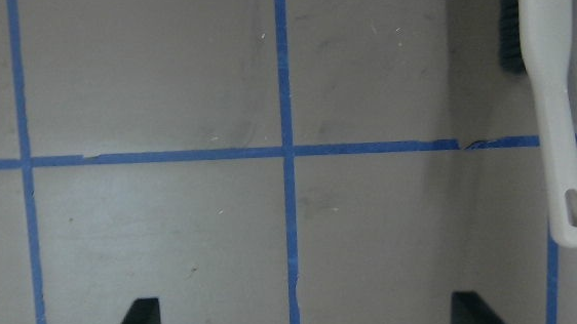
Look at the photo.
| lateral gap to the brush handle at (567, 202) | Right 0.211 m. |
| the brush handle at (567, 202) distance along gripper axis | 0.197 m. |
